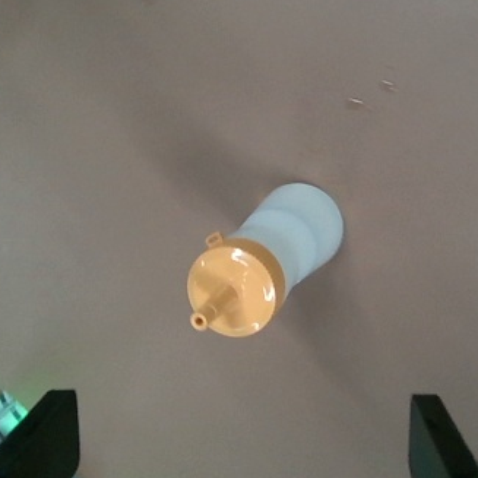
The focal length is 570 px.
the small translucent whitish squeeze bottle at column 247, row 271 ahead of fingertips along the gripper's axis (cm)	13.3
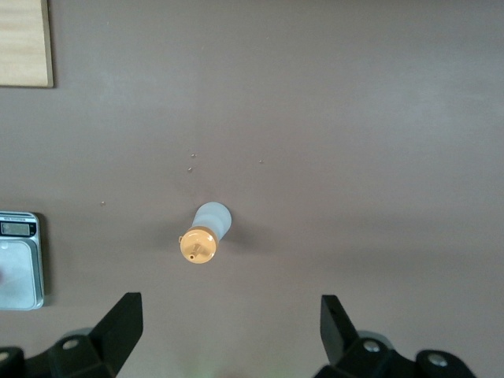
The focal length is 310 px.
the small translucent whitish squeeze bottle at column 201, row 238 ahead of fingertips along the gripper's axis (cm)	26.8
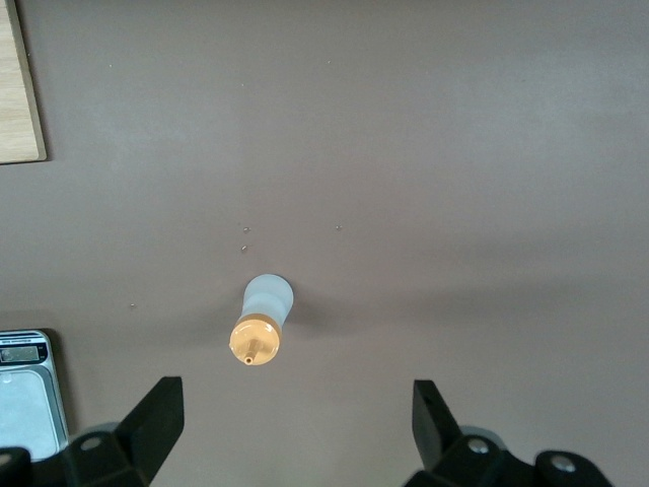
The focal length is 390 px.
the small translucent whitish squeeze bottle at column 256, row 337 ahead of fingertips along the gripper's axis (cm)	24.2
